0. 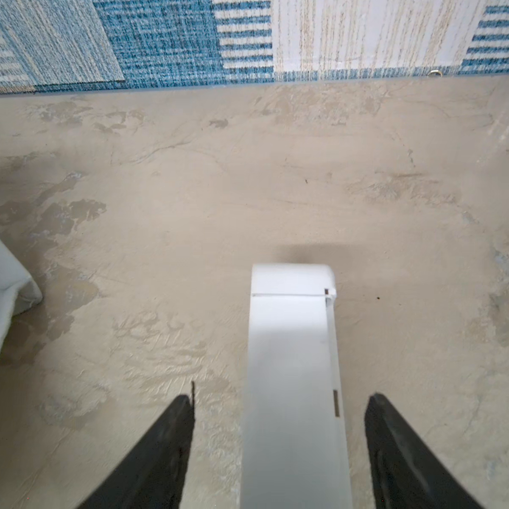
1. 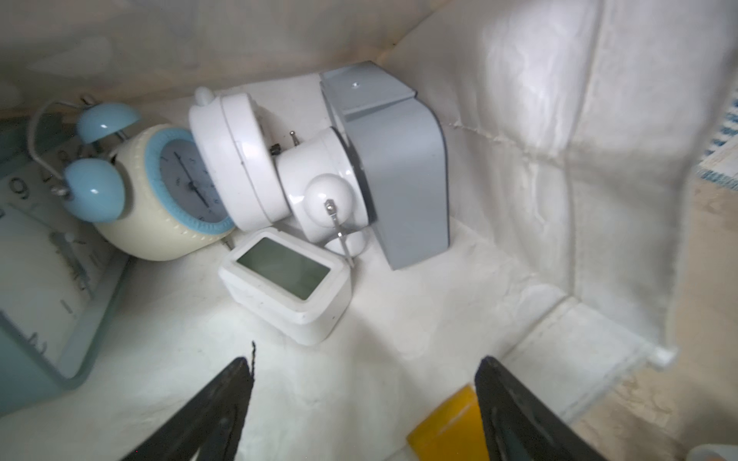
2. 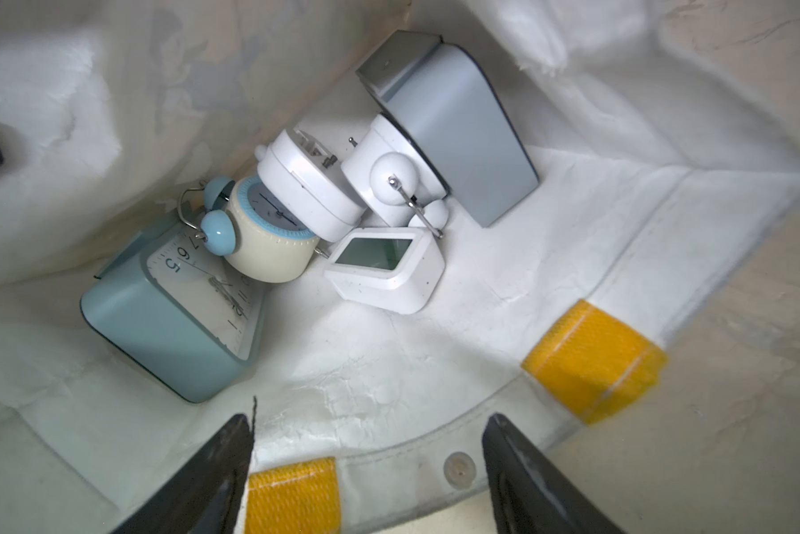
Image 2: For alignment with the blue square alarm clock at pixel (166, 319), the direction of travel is left.
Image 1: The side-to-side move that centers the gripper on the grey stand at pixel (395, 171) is 15mm to the right.
